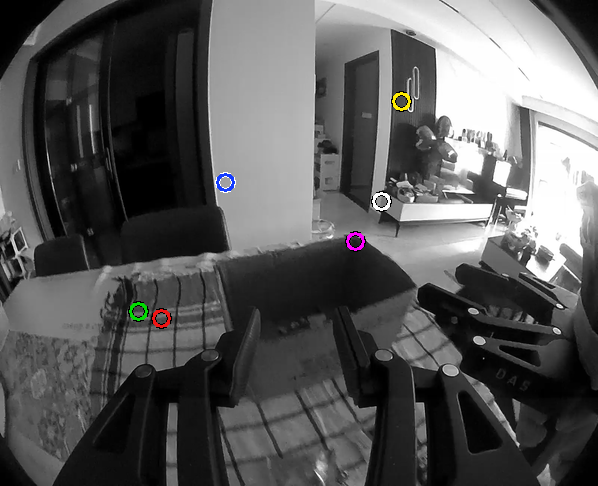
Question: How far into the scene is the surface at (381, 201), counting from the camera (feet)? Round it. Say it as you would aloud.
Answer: Eight feet

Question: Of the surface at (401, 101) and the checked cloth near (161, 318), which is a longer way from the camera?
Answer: The surface at (401, 101)

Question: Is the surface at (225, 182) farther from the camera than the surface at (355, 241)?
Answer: Yes

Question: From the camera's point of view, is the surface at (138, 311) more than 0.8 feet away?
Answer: Yes

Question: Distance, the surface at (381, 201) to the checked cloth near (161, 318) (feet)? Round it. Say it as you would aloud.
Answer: Eight feet

